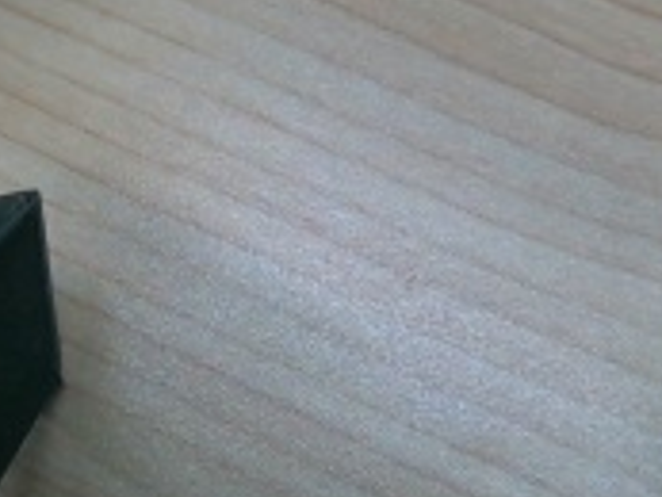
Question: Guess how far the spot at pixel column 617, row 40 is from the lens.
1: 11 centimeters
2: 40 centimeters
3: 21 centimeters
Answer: 1

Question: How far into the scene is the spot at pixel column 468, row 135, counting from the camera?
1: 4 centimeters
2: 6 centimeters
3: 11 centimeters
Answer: 3

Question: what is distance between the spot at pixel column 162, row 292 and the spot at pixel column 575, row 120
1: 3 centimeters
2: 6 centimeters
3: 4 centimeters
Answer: 2

